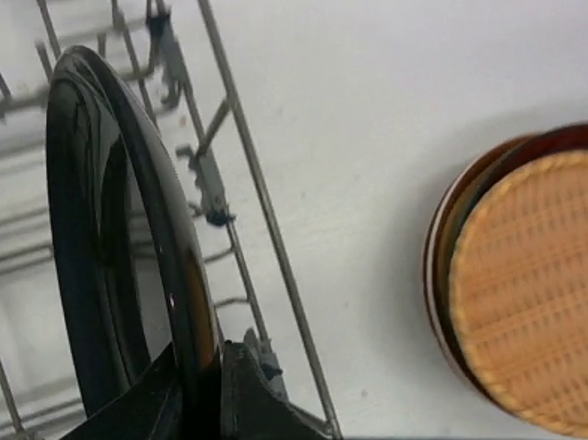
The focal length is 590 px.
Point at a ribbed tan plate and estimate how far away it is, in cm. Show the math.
Position in the image: (576, 285)
Opposite edges: (577, 151), (577, 434)
Span in pixels = 434 - 151 = 283 px
Physical span: about 17.1 cm
Distance = focal length * physical span / span in pixels = 590 * 17.1 / 283 = 35.7 cm
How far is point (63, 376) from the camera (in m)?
0.375
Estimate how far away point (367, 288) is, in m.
0.414
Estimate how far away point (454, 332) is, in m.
0.365
